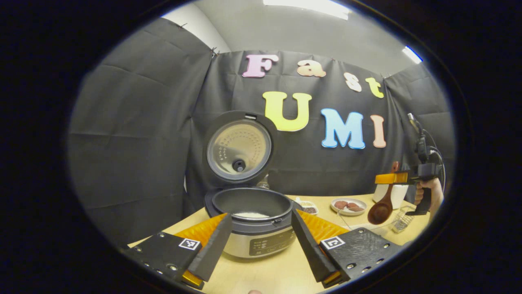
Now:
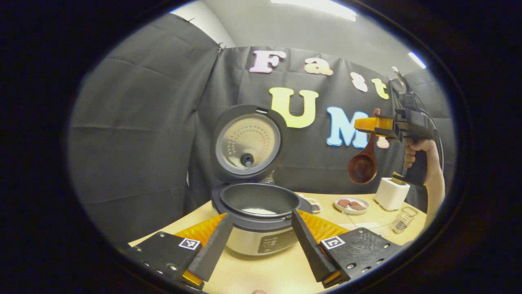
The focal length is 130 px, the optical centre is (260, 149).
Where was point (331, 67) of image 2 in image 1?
[324, 69]
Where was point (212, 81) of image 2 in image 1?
[206, 87]
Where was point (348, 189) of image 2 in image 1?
[345, 190]
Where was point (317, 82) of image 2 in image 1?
[310, 84]
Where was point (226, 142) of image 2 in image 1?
[217, 148]
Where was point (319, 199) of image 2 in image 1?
[315, 201]
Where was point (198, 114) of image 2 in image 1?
[193, 121]
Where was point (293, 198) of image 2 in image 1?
[284, 201]
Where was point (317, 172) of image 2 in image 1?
[314, 175]
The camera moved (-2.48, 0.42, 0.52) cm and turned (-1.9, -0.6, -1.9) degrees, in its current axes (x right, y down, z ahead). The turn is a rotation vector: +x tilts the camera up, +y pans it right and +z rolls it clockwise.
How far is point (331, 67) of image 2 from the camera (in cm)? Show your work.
Match in image 1: (324, 69)
Lens distortion: too large to triangulate
Depth by eye ≈ 79.4 cm
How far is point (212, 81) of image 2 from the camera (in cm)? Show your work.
Match in image 1: (206, 87)
Lens distortion: too large to triangulate
Depth by eye ≈ 88.2 cm
